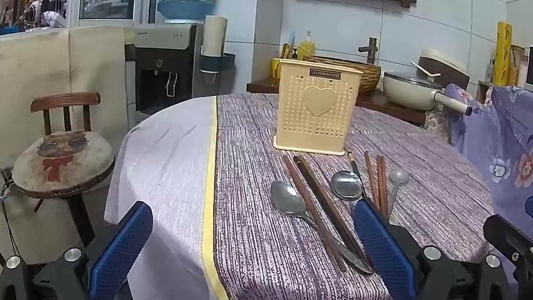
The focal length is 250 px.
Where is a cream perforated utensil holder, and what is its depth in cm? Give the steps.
Pixel: (316, 93)
Edge pixels: (279, 104), (353, 111)
Apparent size = sqrt((353 - 279)^2 + (111 - 104)^2) = 74 px
Physical size ≈ 12.8 cm
Distance from the camera = focal length * physical size / apparent size = 250 * 12.8 / 74 = 43.2 cm
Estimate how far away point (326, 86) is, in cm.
39.1
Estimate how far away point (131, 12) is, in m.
0.995
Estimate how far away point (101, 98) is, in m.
0.907
